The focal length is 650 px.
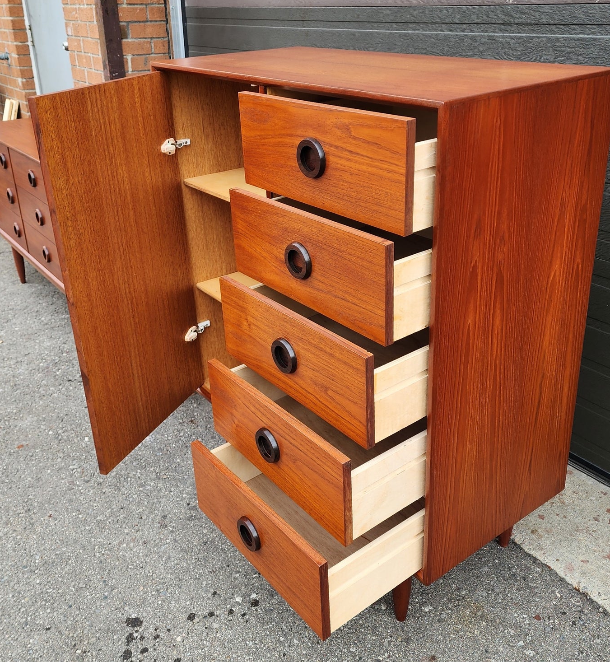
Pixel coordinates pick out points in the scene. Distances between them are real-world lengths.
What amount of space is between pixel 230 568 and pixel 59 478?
0.69 metres

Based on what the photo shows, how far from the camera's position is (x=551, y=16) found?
1561mm

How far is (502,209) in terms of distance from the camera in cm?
115

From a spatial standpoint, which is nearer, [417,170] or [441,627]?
[417,170]

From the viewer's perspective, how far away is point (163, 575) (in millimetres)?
1652

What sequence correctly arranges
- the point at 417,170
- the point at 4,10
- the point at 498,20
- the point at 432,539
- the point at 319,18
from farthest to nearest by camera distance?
the point at 4,10 → the point at 319,18 → the point at 498,20 → the point at 432,539 → the point at 417,170

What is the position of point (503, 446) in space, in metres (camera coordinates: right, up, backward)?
(0.43, -0.25, -1.41)

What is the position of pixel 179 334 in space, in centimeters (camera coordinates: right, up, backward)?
(-39, -1, -205)

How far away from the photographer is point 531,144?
1143mm

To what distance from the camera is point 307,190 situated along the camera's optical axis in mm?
1232

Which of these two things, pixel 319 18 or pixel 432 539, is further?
pixel 319 18

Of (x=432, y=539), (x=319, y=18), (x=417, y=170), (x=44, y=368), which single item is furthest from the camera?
(x=44, y=368)

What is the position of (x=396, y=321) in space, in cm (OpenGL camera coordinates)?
(16, 2, -113)

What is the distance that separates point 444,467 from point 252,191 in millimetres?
820

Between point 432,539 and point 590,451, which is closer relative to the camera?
point 432,539

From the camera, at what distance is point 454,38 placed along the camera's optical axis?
1.80m

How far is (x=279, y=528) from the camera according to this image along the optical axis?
1.30m

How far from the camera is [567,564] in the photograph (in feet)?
5.35

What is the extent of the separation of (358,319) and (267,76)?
0.56 metres

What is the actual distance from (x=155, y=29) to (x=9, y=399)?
1.71 meters

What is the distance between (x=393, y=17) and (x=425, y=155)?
3.76 feet

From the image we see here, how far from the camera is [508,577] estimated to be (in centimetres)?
160

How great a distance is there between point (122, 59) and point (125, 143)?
1405 mm
